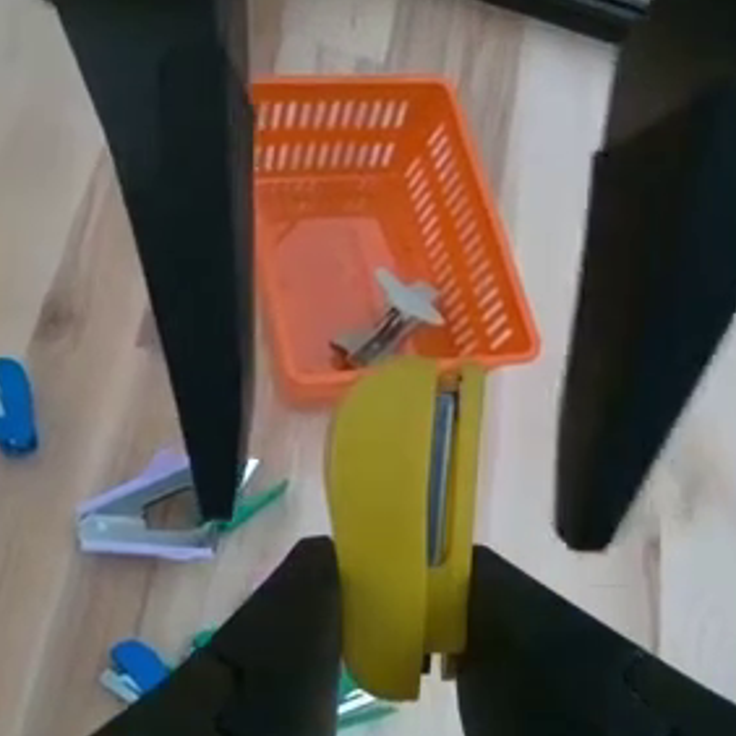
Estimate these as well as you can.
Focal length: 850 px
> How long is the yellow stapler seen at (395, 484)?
Roughly 3.9cm at its longest.
